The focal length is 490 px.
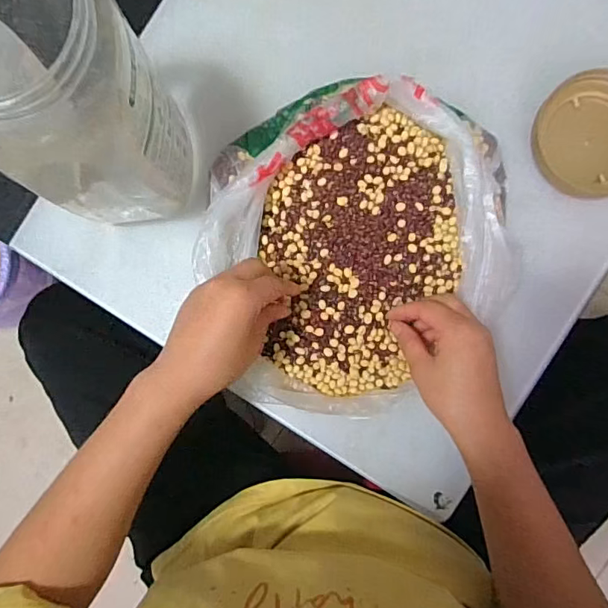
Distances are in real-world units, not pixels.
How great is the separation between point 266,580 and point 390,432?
0.19 meters

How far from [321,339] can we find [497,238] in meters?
0.17

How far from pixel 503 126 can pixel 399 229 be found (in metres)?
0.15

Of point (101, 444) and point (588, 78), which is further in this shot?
point (588, 78)

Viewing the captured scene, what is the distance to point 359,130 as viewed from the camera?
0.44m

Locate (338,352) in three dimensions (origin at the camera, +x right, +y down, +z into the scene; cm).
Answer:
(3.1, 4.4, 43.5)

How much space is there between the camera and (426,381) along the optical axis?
1.239 ft

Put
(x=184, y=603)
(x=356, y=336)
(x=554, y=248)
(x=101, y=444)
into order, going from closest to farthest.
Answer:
(x=184, y=603), (x=101, y=444), (x=356, y=336), (x=554, y=248)

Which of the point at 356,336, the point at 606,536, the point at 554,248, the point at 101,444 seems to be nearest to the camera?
the point at 101,444

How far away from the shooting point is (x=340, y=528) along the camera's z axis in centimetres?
38.7

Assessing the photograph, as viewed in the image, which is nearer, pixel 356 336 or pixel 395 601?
pixel 395 601

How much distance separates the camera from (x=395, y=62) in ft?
1.64

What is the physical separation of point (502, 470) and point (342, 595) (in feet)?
0.47

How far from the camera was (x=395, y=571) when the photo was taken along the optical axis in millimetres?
351

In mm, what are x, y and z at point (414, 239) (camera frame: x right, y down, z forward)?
(97, -55, 432)

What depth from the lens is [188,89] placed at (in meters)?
0.49

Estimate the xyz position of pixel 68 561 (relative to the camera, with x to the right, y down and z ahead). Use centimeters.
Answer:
(-15.6, 17.1, 31.0)

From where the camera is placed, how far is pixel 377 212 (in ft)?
1.43

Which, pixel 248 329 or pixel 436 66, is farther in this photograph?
pixel 436 66

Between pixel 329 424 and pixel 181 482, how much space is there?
0.19 metres

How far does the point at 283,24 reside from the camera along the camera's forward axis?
0.52 metres

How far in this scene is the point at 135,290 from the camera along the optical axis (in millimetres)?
483

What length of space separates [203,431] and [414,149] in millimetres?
365
